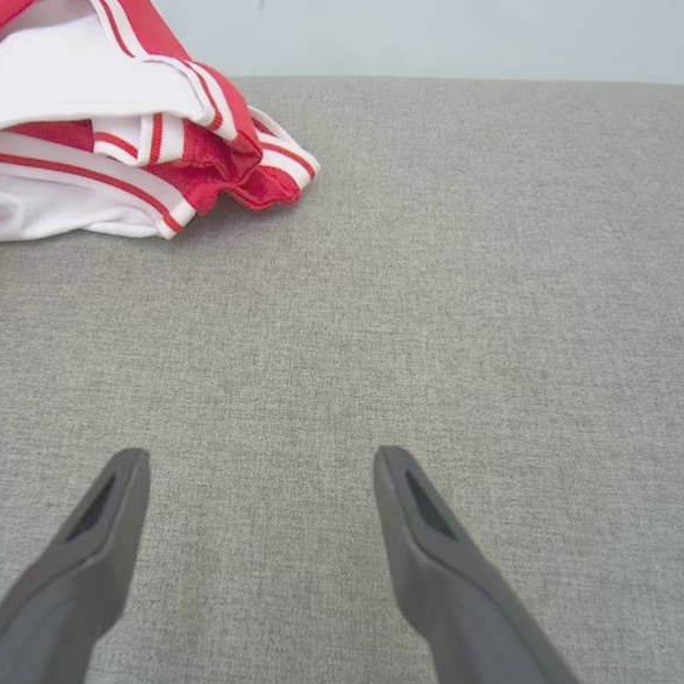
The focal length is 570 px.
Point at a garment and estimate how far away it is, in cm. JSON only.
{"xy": [103, 147], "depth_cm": 20.8}
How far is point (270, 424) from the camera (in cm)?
18.4
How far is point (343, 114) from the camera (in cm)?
30.9
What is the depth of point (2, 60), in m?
0.217
